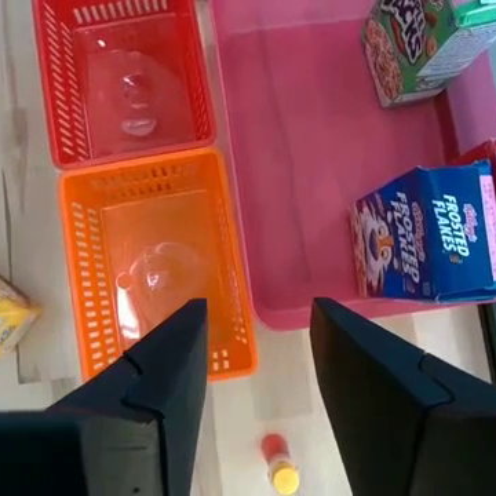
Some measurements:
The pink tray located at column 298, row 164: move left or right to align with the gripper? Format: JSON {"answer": "left"}
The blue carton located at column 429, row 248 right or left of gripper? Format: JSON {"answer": "right"}
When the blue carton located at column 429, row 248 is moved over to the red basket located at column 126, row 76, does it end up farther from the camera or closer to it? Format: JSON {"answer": "farther"}
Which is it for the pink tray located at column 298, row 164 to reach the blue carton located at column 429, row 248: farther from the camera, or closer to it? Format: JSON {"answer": "closer"}
